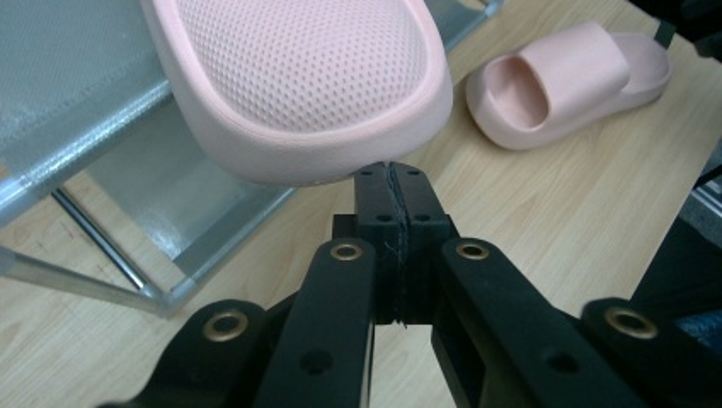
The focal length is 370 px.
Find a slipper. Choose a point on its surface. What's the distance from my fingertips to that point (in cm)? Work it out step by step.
Where the fingertips would meet: at (377, 188), depth ≈ 10.8 cm
Slipper: at (588, 72), depth ≈ 33.0 cm
Ahead = object depth - fingertip depth = 33.0 - 10.8 = 22.2 cm
Right of the fingertips ≈ 19.9 cm
Down from the fingertips ≈ -11.4 cm
Distance = √(ahead² + right² + down²) = √(22.2² + 19.9² + (-11.4)²) = 31.9 cm
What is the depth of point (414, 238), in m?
0.088
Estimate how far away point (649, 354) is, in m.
0.053
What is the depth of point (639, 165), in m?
0.388
